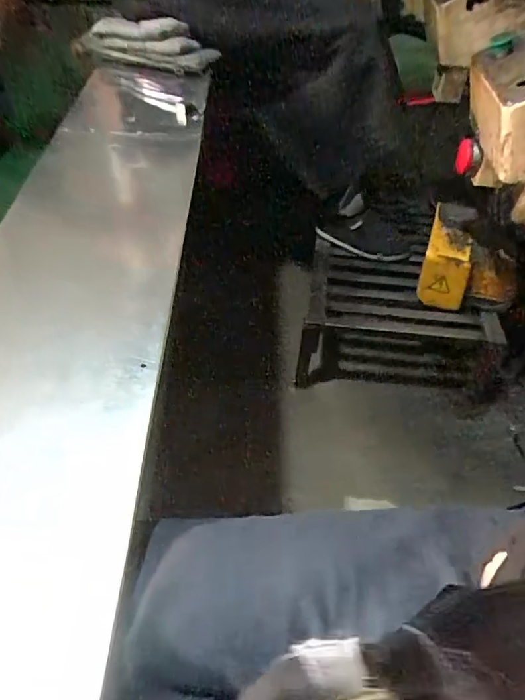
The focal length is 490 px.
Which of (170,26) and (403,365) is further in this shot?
(403,365)

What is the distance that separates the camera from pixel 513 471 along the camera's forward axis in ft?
4.038

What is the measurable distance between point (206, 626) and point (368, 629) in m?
0.107

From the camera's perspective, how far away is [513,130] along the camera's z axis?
0.761m

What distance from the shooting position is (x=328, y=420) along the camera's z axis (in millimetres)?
1325

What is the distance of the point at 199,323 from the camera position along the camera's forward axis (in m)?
1.262

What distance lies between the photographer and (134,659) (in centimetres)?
31.0

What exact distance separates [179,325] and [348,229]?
0.586 m

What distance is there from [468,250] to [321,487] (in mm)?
709

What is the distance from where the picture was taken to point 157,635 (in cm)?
31.7

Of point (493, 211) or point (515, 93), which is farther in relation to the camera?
point (493, 211)

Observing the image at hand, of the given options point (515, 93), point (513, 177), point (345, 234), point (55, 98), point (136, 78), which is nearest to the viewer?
point (515, 93)

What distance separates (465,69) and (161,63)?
867 mm

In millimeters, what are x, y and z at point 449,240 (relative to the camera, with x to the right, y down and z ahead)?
(426, -249, 1113)

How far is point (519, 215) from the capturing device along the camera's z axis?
1.279 metres

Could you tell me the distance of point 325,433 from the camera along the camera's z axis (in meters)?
1.322

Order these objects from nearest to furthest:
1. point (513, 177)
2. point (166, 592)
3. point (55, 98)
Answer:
point (166, 592) → point (513, 177) → point (55, 98)

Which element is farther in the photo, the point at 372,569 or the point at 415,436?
the point at 415,436

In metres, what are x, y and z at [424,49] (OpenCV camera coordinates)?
(0.509, -0.944, 1.533)

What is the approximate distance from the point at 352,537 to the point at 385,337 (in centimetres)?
96.3

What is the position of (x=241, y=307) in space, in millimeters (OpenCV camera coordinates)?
(-55, -113, 1294)

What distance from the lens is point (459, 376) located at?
51.21 inches

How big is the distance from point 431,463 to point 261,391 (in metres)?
0.487
